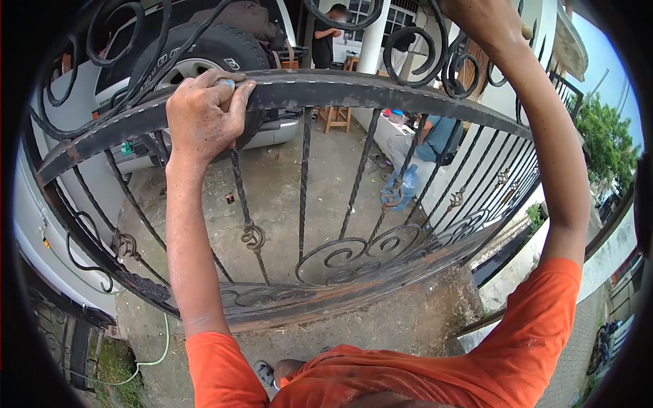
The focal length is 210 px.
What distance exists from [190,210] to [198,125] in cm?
9.5

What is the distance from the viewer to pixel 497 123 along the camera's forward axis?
1.278 ft

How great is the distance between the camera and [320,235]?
66.07 inches

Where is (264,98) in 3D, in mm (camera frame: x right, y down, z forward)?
(-82, -125, 215)

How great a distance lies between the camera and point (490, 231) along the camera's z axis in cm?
143.8

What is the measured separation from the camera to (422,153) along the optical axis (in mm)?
1688

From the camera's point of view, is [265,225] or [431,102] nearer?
[431,102]

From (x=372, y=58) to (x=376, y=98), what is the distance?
3.070 metres

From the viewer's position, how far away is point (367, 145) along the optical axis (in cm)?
34.6

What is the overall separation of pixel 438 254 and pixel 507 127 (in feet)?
2.940

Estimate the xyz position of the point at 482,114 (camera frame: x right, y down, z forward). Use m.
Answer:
(0.338, -0.203, 0.349)

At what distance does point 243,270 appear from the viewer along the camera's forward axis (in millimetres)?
1354

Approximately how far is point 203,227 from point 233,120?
0.136 meters

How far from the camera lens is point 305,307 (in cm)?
96.6

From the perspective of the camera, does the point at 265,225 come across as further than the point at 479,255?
No

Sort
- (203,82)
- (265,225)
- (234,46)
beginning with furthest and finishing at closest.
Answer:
(265,225) > (234,46) > (203,82)

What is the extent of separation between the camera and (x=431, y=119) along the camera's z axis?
4.791 ft

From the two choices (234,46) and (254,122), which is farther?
(254,122)

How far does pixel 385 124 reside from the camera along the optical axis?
7.821 ft

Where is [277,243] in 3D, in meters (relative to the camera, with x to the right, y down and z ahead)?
(-0.420, 0.294, 1.515)

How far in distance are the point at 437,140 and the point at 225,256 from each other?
1949mm

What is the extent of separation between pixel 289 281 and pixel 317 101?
135.2cm

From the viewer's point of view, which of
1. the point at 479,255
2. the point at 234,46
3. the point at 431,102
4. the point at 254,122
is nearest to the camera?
the point at 431,102
